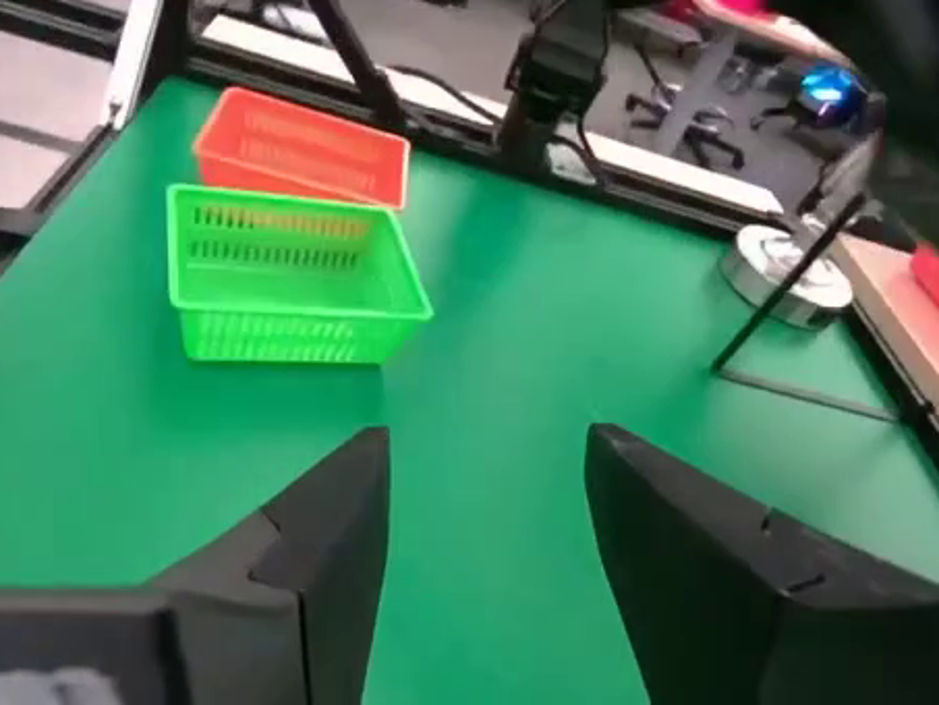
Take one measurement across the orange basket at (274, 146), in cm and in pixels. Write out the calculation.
True size ≈ 16.3 cm
Edges: (199, 133), (407, 161)
Apparent size = √((407 − 199)² + (161 − 133)²) = 210 px
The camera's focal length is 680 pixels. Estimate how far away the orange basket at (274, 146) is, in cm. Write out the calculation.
Depth = focal length × true size ÷ apparent size = 680 × 16.3 ÷ 210 = 52.8 cm
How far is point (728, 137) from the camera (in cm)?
351.0
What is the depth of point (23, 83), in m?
2.117
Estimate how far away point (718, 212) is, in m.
0.762
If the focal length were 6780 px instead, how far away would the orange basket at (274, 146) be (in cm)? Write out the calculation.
Depth = focal length × true size ÷ apparent size = 6780 × 16.3 ÷ 210 = 526.3 cm
